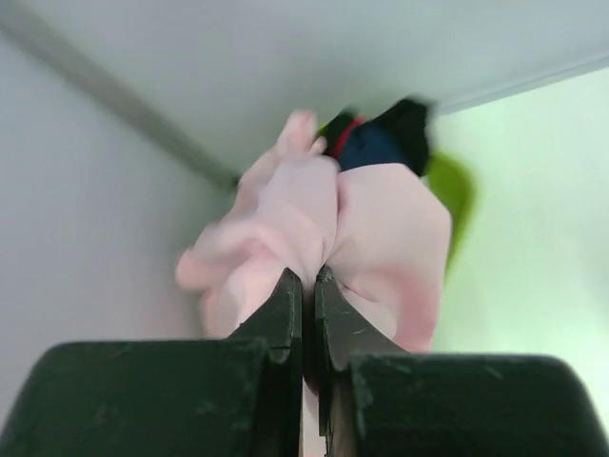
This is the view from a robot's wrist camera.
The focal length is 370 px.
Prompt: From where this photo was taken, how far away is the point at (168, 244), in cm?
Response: about 50.1 centimeters

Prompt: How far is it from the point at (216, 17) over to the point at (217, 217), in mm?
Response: about 318 millimeters

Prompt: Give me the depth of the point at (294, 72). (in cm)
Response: about 49.3 centimeters

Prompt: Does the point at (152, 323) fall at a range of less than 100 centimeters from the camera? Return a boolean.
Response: true

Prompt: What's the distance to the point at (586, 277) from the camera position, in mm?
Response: about 451 millimeters

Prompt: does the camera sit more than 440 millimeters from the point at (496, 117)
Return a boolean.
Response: true

